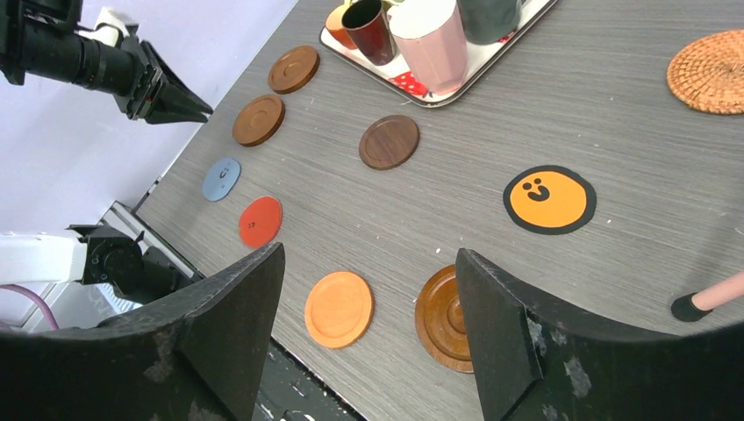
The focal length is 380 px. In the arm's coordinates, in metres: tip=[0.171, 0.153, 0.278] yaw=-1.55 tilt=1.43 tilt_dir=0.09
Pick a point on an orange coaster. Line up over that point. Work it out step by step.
Orange coaster: at (339, 306)
Spot straight below the gripper: (489, 359)
Error right in the image ≈ -0.162 m
Error up in the image ≈ 0.068 m
Image right, in the arm's axes = (cos(yaw), sin(yaw)) = (cos(-1.55), sin(-1.55)) = (0.021, -1.000)
Image up, in the arm's axes = (-sin(yaw), cos(yaw)) = (1.000, 0.021)
Move = error right × image right + error up × image up = -0.162 × (0.021, -1.000) + 0.068 × (1.000, 0.021) = (0.065, 0.163) m
Goal = tip + move = (0.171, 0.153) + (0.065, 0.163) = (0.236, 0.316) m
Distance to move = √(0.065² + 0.163²) = 0.175 m
Lined up to begin with (within 0.02 m)? 0.175 ≥ 0.02, so no
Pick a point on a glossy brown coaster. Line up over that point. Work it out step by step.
Glossy brown coaster: at (440, 322)
Spot straight below the gripper: (489, 359)
Error right in the image ≈ -0.042 m
Error up in the image ≈ 0.038 m
Image right, in the arm's axes = (cos(yaw), sin(yaw)) = (cos(-1.55), sin(-1.55)) = (0.021, -1.000)
Image up, in the arm's axes = (-sin(yaw), cos(yaw)) = (1.000, 0.021)
Move = error right × image right + error up × image up = -0.042 × (0.021, -1.000) + 0.038 × (1.000, 0.021) = (0.037, 0.043) m
Goal = tip + move = (0.171, 0.153) + (0.037, 0.043) = (0.208, 0.196) m
Distance to move = √(0.037² + 0.043²) = 0.057 m
Lined up to begin with (within 0.02 m)? 0.057 ≥ 0.02, so no
